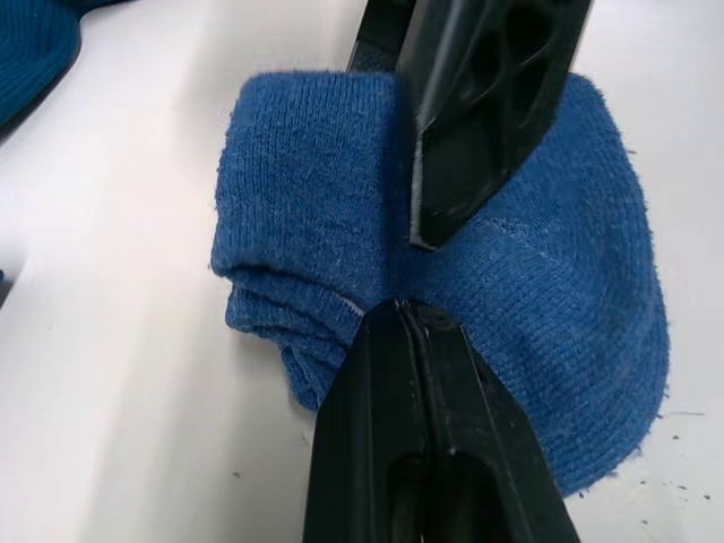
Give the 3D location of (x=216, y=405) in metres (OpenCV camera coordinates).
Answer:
(-0.034, 0.032, 0.105)

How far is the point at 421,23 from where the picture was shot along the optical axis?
7.1cm

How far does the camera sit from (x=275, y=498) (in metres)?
0.09

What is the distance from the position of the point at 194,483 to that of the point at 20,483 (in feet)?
0.14

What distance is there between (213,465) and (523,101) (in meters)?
0.10

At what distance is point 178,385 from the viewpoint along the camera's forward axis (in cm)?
10.9

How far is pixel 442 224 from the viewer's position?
7.8cm

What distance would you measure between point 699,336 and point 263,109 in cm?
11.2

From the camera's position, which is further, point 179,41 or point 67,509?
point 179,41

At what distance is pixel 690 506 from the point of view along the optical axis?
0.284ft

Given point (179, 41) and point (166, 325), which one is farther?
point (179, 41)

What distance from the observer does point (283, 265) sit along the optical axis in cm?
9.0

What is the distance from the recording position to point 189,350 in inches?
4.44

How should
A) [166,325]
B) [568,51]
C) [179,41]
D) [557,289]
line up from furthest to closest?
1. [179,41]
2. [166,325]
3. [557,289]
4. [568,51]

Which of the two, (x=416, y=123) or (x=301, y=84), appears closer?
(x=416, y=123)

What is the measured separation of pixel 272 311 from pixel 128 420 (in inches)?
1.85

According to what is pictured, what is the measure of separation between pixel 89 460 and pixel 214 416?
0.098ft

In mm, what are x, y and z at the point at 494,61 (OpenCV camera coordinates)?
(20, -31, 66)

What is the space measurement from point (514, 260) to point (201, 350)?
78 mm

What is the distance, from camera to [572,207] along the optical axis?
0.10 meters

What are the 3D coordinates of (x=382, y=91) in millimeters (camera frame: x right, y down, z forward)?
(5, -40, 100)

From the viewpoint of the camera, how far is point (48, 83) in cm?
17.4

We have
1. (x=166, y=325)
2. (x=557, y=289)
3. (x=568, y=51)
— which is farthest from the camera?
(x=166, y=325)
